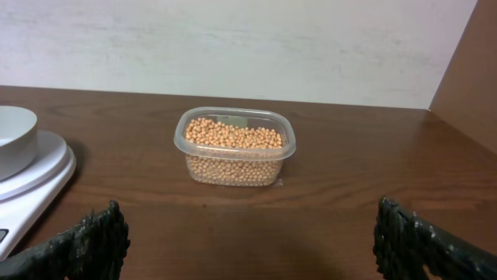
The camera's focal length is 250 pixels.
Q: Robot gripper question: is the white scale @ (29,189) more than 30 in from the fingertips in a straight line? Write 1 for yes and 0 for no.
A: 0
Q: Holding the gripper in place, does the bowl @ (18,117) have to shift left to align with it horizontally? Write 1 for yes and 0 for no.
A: 0
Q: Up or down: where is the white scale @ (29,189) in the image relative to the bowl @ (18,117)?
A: Down
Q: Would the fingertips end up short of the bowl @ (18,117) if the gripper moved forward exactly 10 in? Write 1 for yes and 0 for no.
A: 0
